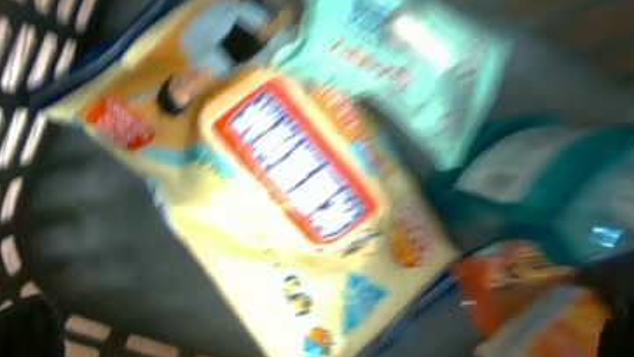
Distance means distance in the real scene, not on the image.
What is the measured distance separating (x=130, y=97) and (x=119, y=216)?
2.60 inches

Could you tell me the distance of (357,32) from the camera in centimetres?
28.4

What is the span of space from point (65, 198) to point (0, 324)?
0.233m

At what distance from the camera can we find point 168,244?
1.043 ft

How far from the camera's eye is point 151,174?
30.4cm

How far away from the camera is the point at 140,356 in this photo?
0.309 m

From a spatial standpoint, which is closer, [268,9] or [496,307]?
[268,9]

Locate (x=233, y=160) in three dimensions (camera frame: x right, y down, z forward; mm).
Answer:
(-45, -10, 306)

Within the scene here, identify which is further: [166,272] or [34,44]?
[166,272]

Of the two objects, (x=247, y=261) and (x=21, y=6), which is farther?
(x=247, y=261)

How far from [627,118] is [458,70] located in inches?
4.82

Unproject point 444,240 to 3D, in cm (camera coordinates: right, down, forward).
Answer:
(7.5, 3.6, 33.7)

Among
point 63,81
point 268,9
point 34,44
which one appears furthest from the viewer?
point 268,9

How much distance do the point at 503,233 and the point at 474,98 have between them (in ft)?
0.276

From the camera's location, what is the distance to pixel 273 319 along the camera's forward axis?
32.2 centimetres

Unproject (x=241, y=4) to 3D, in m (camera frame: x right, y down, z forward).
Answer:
(-0.040, -0.093, 0.298)

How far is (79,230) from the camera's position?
0.309 metres

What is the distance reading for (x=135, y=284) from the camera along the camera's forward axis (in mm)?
319

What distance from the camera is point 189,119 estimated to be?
301mm

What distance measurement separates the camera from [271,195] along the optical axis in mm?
312

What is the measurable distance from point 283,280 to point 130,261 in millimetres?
85

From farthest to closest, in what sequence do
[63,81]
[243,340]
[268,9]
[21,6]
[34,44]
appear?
[243,340]
[268,9]
[63,81]
[34,44]
[21,6]

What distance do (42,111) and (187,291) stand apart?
0.404ft
